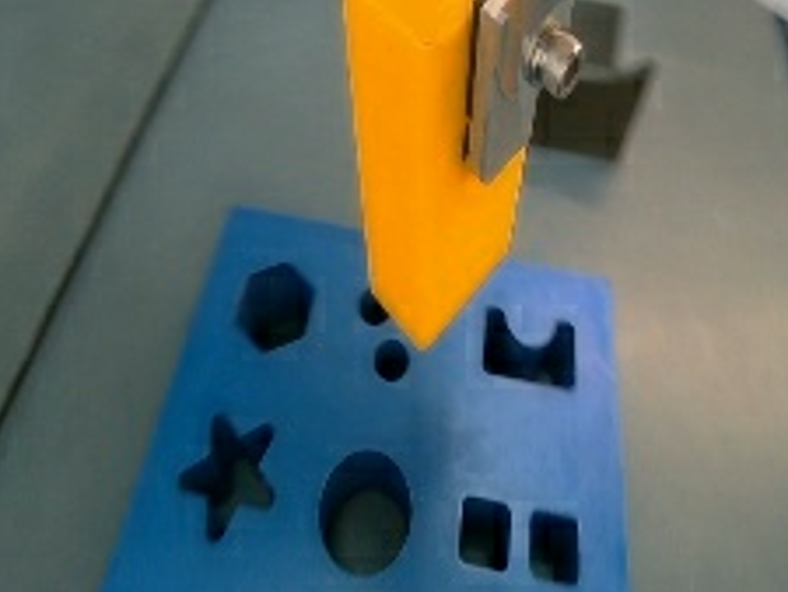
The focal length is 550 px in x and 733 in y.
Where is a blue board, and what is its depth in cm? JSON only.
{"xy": [295, 415], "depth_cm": 27.2}
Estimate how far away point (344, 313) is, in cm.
30.0
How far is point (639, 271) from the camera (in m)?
0.386
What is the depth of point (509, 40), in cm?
11.4
